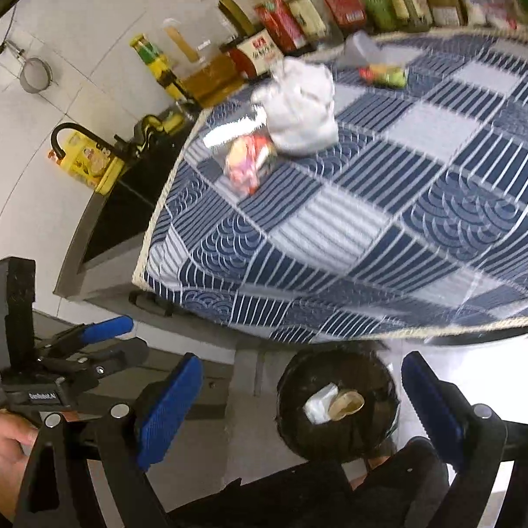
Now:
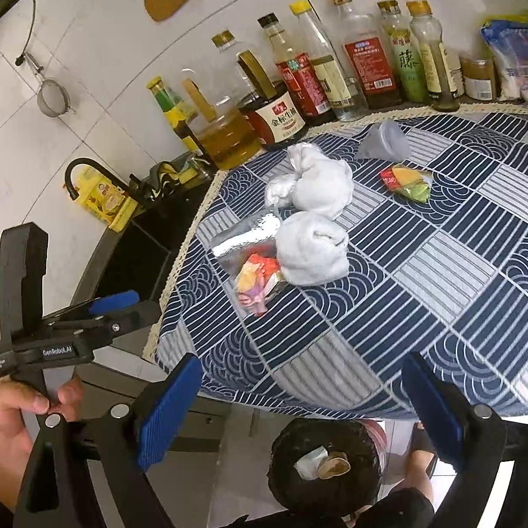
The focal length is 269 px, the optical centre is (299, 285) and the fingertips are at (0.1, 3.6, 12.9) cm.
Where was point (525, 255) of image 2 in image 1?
[506, 116]
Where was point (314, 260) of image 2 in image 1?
[303, 115]
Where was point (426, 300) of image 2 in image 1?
[418, 148]
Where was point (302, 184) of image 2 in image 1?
[285, 84]
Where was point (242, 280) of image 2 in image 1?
[233, 154]
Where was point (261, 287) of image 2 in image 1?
[252, 159]
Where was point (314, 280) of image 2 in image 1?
[305, 141]
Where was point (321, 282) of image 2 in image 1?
[312, 147]
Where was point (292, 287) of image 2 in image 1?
[284, 159]
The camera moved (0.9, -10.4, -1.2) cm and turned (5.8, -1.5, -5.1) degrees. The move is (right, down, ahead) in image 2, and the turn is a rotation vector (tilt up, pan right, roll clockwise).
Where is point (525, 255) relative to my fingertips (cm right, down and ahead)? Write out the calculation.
In image 1: (506, 116)
Lens distortion: too large to triangulate
Estimated depth ≈ 18.5 cm
Right of the camera ≈ 21.3 cm
Down from the camera ≈ -2.8 cm
Offset = (right, down, depth) − fingertips = (21.3, -2.8, 18.5) − (0.1, 3.6, 12.9) = (21.2, -6.4, 5.6) cm
Between the fingers? no
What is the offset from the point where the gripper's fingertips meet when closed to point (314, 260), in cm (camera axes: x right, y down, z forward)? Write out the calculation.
In image 1: (303, 115)
Lens distortion: too large to triangulate
Estimated depth ≈ 22.3 cm
Right of the camera = (x − centre x) × depth / focal length = (314 − 299) × 22.3 / 269 = 1.2 cm
Down from the camera = (y − centre y) × depth / focal length = (260 − 285) × 22.3 / 269 = -2.1 cm
Offset = (right, down, depth) − fingertips = (1.2, -2.1, 22.3) − (0.1, 3.6, 12.9) = (1.1, -5.7, 9.4) cm
Between the fingers? no
